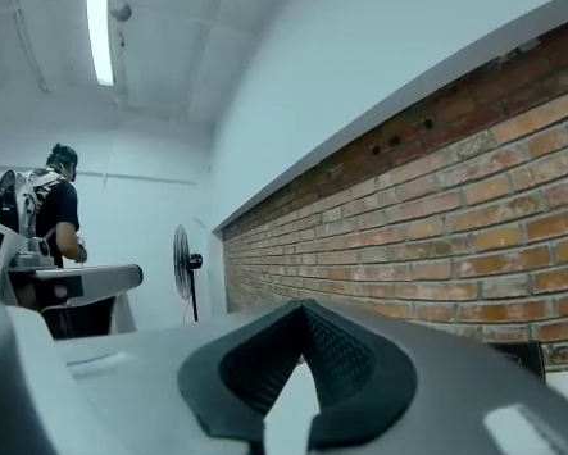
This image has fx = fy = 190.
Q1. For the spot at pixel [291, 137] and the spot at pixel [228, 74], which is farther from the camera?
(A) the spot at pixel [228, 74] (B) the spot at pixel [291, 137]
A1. (A)

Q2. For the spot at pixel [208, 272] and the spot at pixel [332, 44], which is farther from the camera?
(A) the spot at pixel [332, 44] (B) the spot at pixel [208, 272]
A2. (B)

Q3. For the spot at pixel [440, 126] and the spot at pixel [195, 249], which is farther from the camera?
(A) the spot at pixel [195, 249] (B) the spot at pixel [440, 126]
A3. (A)

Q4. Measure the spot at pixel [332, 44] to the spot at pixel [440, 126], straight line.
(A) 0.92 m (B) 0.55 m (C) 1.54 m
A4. (B)

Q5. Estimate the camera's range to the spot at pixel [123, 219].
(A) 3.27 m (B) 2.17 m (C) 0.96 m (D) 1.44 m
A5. (B)

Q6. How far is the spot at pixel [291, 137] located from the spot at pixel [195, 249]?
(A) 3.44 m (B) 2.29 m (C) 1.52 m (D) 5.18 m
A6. (B)

